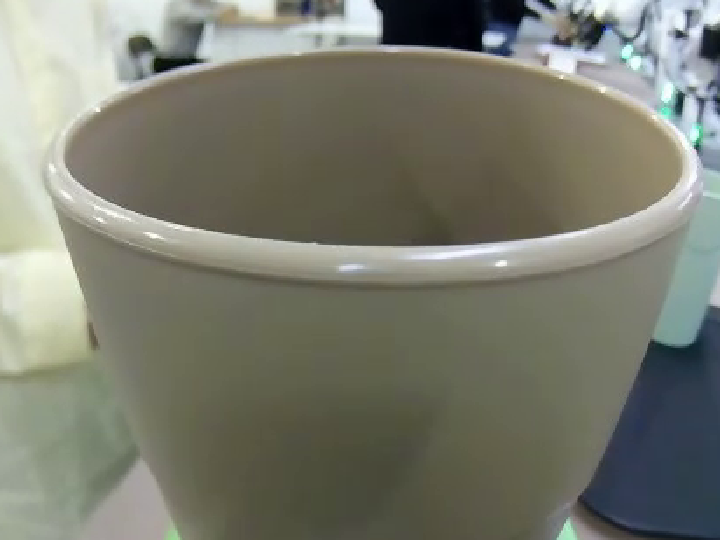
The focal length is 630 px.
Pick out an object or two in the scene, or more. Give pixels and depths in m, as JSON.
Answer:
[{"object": "brown cup", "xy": [366, 381], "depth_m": 0.054}]

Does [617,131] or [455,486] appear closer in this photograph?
[455,486]

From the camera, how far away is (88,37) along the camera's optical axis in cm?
62.4

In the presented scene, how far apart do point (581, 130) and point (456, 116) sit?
24 millimetres

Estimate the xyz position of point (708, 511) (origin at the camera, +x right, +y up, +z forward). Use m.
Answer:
(0.252, -0.167, 0.385)

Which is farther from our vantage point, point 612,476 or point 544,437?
point 612,476

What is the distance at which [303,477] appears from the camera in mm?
62

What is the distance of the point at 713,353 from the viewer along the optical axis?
22.36 inches

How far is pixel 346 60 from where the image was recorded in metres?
0.110

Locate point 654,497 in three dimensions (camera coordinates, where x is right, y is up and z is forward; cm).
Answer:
(21.3, -15.8, 40.1)

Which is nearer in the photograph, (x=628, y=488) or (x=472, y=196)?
(x=472, y=196)

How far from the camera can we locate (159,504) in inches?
15.35

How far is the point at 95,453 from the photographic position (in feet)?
2.095

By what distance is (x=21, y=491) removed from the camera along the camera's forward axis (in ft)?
1.919

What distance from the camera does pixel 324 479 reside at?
61mm

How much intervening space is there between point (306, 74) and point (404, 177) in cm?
2.7

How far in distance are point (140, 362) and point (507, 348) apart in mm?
36

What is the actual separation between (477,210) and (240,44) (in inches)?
172.30
